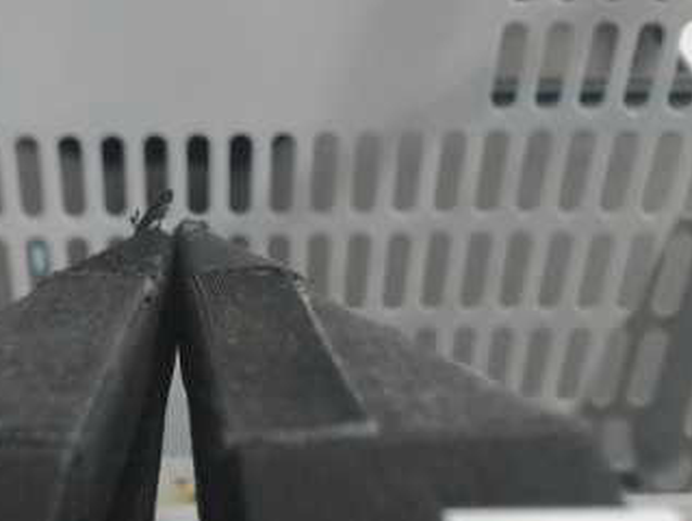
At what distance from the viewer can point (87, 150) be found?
0.488 metres

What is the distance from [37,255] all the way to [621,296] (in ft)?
0.756

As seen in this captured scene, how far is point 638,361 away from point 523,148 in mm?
120

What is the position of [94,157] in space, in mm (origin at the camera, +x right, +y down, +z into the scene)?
(-90, -37, 489)

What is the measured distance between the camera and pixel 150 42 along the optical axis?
0.465 metres

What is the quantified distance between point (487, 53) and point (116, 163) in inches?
5.49

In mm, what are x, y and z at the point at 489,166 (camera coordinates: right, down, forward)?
(53, -35, 524)

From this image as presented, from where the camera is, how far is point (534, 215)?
0.530 m

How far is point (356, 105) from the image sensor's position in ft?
1.605

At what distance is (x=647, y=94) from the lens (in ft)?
1.656

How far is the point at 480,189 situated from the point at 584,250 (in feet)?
0.155

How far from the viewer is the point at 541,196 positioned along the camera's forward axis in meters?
0.525

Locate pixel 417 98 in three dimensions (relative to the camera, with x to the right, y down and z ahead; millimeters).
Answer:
(25, -57, 490)

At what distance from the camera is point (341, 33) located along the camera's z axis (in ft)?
1.546

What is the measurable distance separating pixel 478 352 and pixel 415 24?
15.4 centimetres

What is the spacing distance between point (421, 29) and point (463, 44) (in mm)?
16

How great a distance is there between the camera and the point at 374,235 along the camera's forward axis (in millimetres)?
526

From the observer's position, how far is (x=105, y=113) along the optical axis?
48.0cm
